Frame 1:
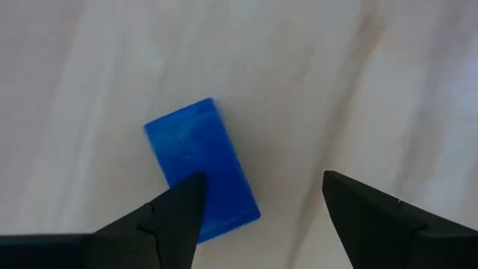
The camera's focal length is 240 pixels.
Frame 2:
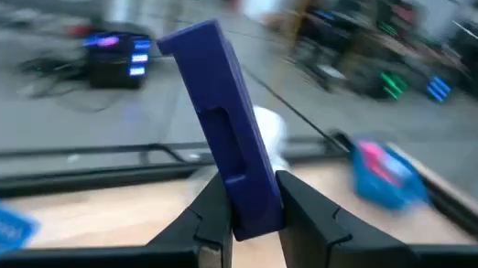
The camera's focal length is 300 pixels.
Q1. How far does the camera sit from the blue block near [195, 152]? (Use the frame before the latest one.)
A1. 106 mm

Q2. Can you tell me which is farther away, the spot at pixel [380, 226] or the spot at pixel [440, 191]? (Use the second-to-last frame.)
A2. the spot at pixel [440, 191]

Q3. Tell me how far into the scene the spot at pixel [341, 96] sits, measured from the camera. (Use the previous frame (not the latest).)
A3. 135 mm

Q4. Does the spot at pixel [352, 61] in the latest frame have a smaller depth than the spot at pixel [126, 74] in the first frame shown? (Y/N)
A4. N

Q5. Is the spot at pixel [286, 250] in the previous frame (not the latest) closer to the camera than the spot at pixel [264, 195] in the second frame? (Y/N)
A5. N

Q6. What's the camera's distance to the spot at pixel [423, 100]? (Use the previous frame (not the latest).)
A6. 141 mm

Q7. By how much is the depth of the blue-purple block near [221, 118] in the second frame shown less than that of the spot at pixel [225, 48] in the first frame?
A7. 46 mm

